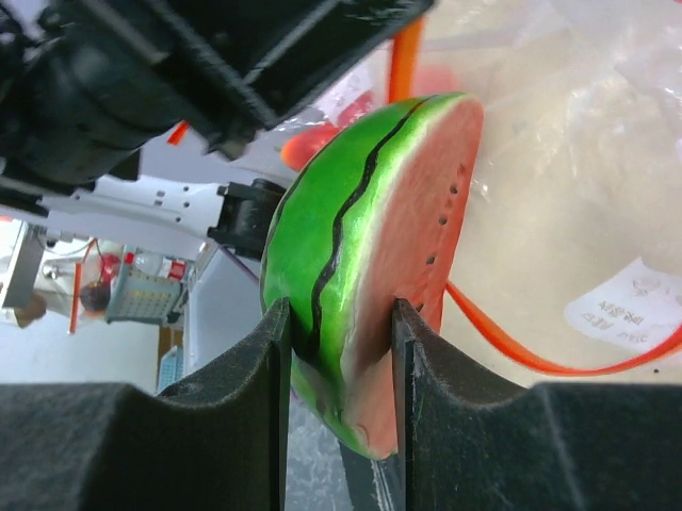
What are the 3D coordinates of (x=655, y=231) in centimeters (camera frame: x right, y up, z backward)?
(19.0, 1.8, -25.5)

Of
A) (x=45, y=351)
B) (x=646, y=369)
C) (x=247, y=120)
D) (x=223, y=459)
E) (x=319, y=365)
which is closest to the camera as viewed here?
(x=223, y=459)

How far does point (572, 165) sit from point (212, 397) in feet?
1.053

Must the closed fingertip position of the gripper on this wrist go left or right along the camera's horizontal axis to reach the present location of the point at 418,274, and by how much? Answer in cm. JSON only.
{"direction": "right", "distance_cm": 2.7}

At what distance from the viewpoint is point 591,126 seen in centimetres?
30.3

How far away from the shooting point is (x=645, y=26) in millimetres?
288

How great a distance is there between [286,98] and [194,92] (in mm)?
36

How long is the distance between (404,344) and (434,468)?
1.47 inches

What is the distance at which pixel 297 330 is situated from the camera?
134mm

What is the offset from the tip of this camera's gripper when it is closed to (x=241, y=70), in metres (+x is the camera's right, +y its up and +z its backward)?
(-0.040, 0.090, -0.012)

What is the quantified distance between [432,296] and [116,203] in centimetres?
39.3

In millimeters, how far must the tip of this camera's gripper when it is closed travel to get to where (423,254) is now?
35

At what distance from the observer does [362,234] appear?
0.412 ft

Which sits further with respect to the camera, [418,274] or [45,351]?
[45,351]

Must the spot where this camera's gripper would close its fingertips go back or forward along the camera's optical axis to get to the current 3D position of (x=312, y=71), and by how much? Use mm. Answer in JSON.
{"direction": "forward", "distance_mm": 21}

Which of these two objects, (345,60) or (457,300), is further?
(457,300)

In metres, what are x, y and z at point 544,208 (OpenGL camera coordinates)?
(0.150, 0.041, -0.320)

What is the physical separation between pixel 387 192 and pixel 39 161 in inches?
7.56

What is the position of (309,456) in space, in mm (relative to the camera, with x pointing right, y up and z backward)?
(-44, -222, -474)

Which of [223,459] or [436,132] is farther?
[436,132]

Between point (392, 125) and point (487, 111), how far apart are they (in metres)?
0.286

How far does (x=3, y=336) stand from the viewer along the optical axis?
2.047 metres

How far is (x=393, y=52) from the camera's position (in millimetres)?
172

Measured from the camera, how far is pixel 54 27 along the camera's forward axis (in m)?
0.161

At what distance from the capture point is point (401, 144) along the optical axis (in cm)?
13.5

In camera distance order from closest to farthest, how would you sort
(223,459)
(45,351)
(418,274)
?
(223,459) < (418,274) < (45,351)

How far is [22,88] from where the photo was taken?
0.621ft
